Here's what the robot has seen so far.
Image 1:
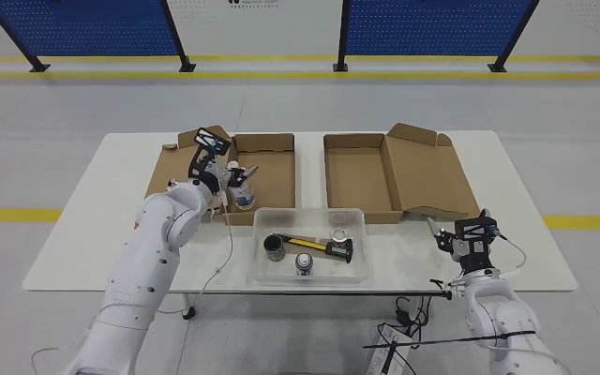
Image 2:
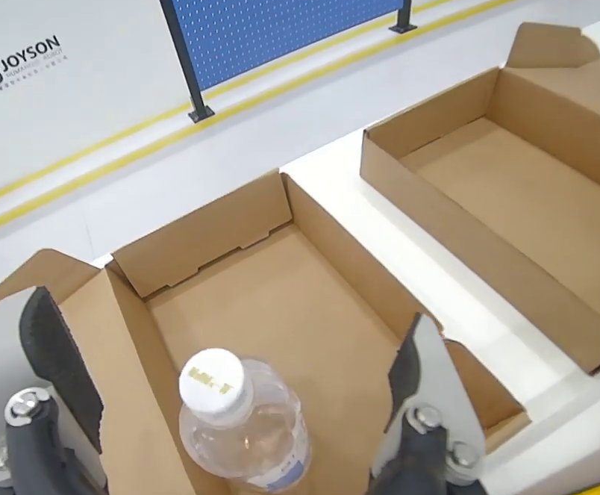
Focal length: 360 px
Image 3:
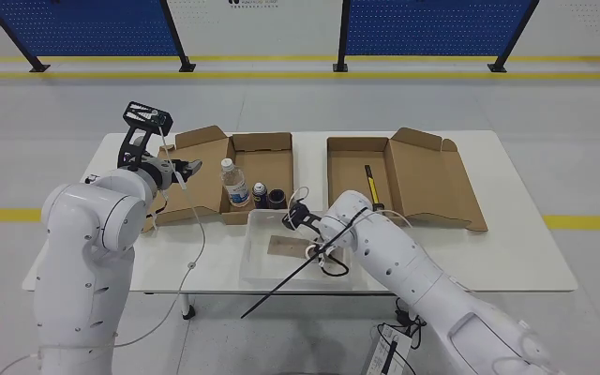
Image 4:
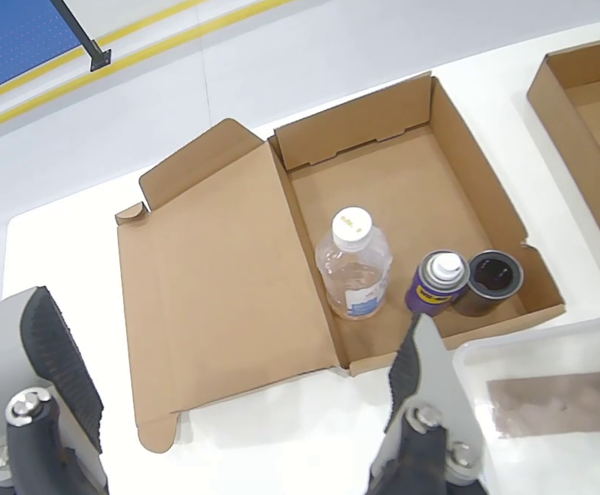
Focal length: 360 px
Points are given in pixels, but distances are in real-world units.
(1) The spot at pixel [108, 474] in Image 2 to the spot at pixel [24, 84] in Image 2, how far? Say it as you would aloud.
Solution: Two thousand ninety-nine millimetres.
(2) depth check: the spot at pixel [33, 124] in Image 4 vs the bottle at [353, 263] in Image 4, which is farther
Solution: The spot at pixel [33, 124] in Image 4.
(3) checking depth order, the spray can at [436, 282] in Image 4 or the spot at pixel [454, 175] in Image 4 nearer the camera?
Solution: The spray can at [436, 282] in Image 4.
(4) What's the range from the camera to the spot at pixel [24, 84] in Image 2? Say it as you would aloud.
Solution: One thousand six hundred forty-nine millimetres.
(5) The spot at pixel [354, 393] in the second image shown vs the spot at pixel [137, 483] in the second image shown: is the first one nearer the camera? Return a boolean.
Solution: False
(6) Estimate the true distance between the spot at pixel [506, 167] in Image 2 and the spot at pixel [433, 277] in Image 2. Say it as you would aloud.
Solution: One hundred ninety-four millimetres.
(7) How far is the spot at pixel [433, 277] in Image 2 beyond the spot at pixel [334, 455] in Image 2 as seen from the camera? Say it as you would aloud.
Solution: One hundred ten millimetres.
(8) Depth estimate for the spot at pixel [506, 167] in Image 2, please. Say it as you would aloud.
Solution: Four hundred eighty-four millimetres.
